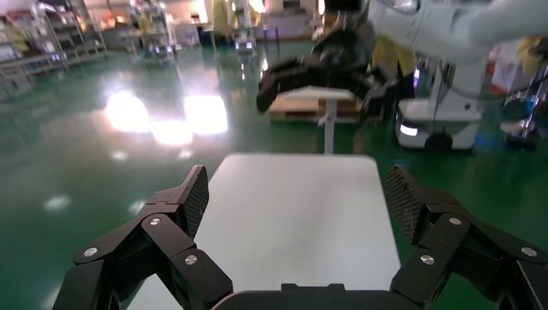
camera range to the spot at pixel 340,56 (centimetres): 33.3
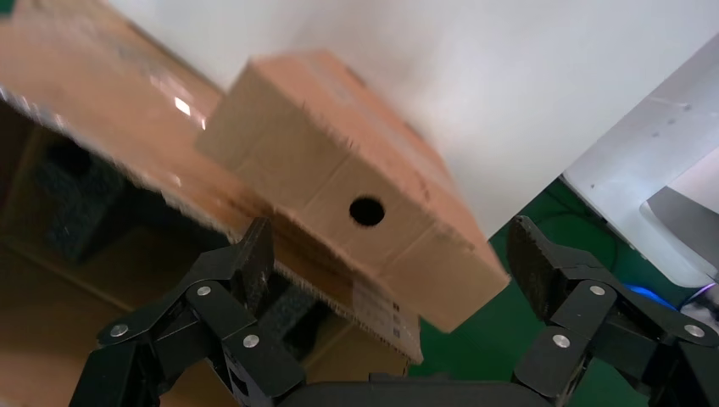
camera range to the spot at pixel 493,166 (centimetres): 43.1
